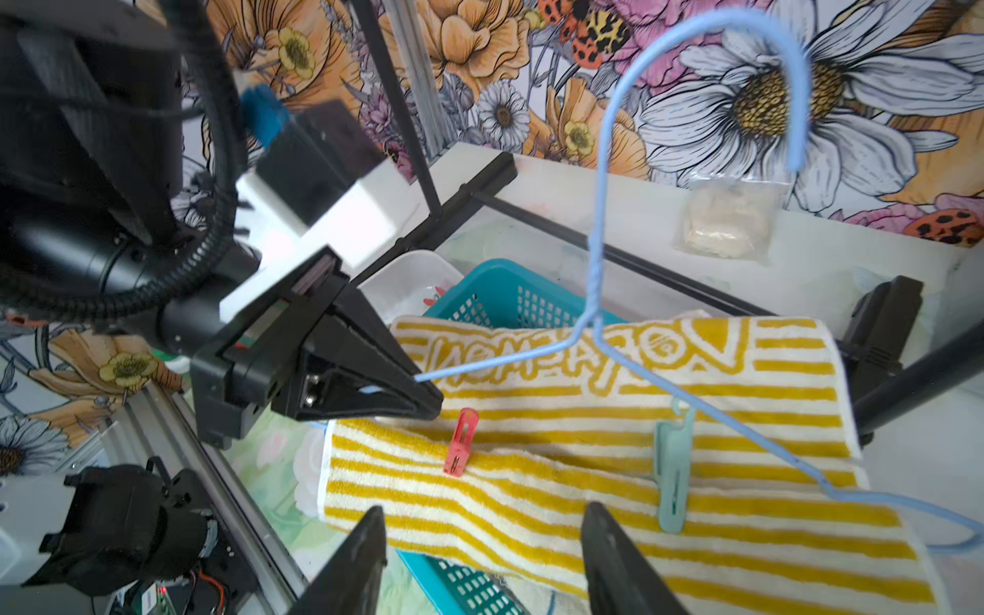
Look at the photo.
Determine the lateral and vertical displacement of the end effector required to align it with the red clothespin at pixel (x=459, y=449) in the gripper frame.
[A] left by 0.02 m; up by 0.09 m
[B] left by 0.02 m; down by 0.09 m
B
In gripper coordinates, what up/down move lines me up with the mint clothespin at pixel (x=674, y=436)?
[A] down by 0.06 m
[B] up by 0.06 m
A
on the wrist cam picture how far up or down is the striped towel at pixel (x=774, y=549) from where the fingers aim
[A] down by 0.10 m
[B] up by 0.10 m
A
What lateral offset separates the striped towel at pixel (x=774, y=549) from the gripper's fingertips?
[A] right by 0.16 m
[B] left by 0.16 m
A
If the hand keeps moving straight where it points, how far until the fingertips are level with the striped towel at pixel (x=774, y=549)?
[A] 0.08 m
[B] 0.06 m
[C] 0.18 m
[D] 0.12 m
B
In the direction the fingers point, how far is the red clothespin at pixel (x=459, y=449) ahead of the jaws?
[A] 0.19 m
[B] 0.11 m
B
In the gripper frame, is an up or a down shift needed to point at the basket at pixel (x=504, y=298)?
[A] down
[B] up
A
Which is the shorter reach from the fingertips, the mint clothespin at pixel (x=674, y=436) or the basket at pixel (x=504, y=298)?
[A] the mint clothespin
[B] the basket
A
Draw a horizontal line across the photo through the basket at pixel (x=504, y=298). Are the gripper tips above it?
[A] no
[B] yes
A
